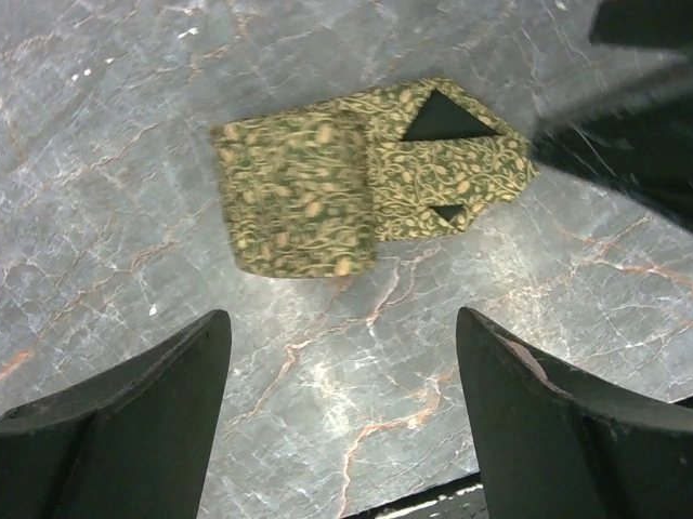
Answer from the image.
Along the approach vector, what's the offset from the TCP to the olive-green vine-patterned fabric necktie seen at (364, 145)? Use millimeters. Roughly 77 mm ahead of the tips.
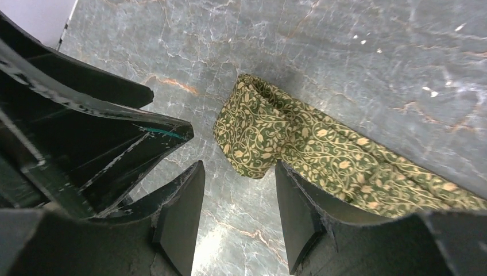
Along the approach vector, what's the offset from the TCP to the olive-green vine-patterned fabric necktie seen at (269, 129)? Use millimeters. Roughly 32 mm ahead of the tips.
